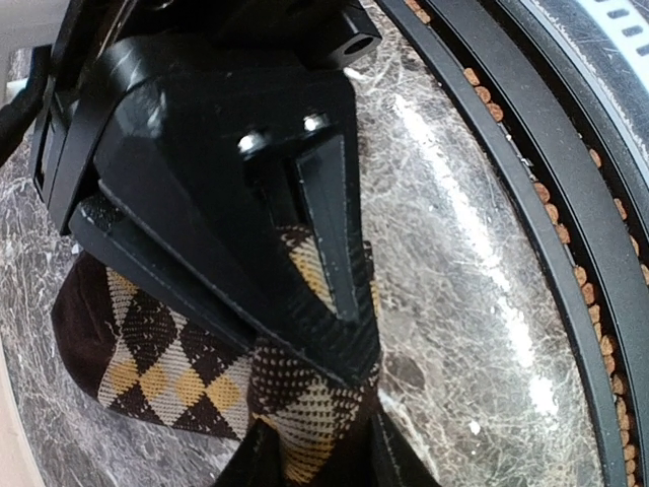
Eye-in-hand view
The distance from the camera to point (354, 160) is 8.7 centimetres.
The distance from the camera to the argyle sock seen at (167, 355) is 11.8 centimetres.
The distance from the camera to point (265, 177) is 9.4 centimetres.
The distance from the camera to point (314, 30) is 6.9 centimetres.
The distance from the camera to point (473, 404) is 9.8 centimetres.
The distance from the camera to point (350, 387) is 8.0 centimetres.
